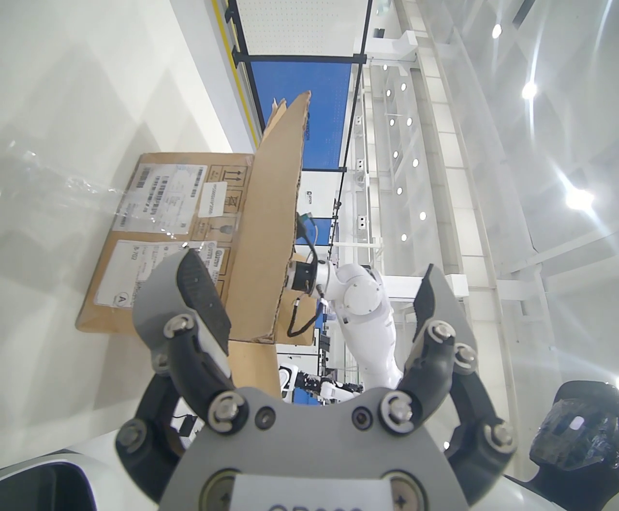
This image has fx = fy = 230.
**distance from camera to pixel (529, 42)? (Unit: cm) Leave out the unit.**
355.9

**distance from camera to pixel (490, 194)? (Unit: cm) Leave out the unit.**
463.9

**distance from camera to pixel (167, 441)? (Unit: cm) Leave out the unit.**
6.6

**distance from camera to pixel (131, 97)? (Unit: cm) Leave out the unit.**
27.7

